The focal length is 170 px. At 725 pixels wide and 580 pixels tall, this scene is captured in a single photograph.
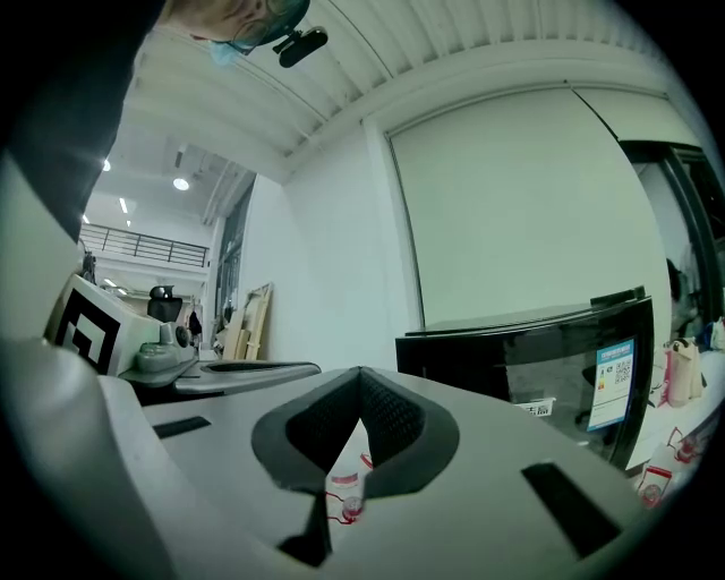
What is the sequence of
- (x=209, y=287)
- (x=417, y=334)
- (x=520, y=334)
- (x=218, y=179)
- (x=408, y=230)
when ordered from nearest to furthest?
1. (x=520, y=334)
2. (x=417, y=334)
3. (x=408, y=230)
4. (x=218, y=179)
5. (x=209, y=287)

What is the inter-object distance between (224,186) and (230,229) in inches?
52.00

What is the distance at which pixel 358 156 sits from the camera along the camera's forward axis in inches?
46.10

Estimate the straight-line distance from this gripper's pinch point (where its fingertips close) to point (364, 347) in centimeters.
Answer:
89.4

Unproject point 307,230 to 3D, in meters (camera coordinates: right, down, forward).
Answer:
(-0.471, -0.480, 1.374)

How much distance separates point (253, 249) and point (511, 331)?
8.310 feet

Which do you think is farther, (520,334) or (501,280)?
(501,280)

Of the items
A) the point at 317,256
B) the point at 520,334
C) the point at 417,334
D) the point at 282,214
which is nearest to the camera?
the point at 520,334

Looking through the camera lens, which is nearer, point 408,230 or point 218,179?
point 408,230

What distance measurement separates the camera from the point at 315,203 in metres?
1.368

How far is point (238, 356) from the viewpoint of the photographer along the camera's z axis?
1.390 meters

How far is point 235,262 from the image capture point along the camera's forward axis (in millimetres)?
3369

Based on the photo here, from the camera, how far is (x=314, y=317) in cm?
119.8

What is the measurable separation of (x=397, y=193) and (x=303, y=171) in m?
1.206

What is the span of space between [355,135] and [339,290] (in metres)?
1.390

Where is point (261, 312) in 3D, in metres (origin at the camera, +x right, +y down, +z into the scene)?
(-0.966, 0.238, 1.473)

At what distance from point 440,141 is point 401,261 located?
1008mm

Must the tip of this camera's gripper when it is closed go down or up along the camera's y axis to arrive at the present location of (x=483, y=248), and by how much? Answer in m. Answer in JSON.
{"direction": "up", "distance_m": 0.258}

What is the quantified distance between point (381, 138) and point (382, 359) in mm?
1595

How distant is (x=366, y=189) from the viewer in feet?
3.558

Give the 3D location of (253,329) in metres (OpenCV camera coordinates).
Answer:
(-1.060, 0.406, 1.461)

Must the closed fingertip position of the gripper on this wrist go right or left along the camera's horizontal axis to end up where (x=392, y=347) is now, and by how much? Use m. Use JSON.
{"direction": "right", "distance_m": 0.161}

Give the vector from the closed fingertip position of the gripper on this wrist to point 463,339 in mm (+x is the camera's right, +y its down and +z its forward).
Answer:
(141, 17, 97)

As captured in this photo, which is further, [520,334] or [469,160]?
[469,160]

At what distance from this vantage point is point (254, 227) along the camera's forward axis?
6.980 feet

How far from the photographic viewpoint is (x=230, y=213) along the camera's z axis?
15.027 ft

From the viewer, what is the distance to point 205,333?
3921mm
